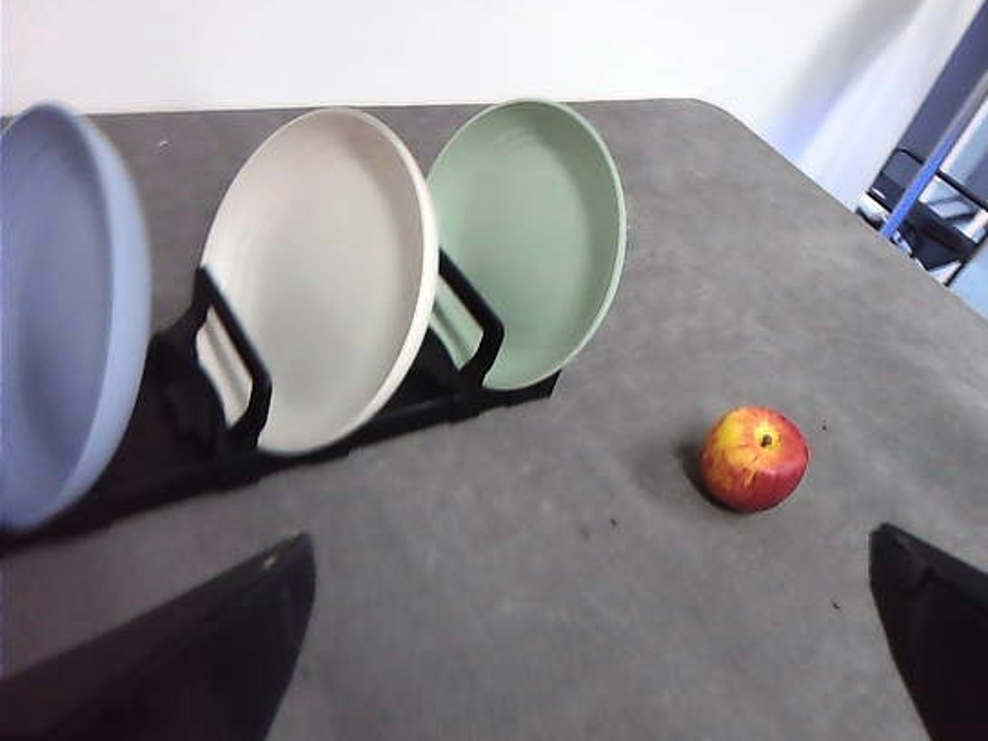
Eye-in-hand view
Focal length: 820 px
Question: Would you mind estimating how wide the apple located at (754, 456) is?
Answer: about 2.8 inches

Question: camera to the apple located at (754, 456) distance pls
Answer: about 22.3 inches

